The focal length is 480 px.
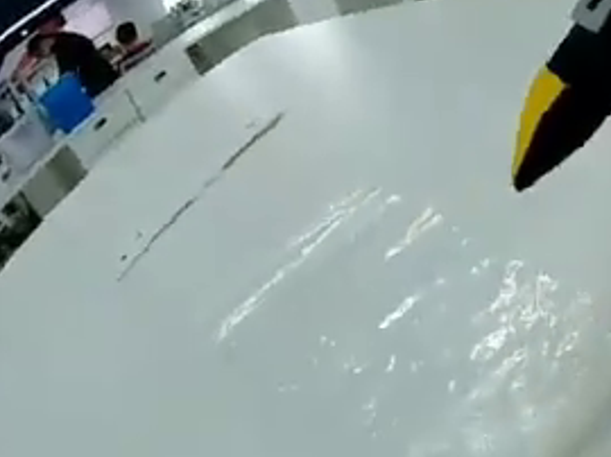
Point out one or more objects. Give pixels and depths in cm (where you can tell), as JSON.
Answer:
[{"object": "clear plastic zip bag", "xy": [440, 360]}, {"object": "white table", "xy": [123, 428], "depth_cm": 31.6}]

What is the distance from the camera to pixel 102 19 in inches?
172.13

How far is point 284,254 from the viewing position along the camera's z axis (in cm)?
37.1

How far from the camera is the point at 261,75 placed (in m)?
0.87

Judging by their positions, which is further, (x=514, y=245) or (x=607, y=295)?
(x=514, y=245)

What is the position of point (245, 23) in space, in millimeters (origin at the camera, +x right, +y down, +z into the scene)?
(-475, -1359, 3008)

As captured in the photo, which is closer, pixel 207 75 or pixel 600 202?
pixel 600 202

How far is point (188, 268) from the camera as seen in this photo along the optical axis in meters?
0.43

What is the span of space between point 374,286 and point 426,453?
0.12 meters

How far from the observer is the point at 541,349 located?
0.20 meters

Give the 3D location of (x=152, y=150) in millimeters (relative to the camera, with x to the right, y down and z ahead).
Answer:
(-285, -144, 839)

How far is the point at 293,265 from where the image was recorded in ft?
1.16

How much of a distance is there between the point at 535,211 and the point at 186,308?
27.8 centimetres

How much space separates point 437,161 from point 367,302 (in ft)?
0.47

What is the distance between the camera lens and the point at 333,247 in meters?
0.35

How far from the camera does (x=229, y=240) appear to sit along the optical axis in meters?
0.43

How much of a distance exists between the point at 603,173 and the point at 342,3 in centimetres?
382.8

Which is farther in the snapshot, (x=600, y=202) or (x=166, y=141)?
(x=166, y=141)
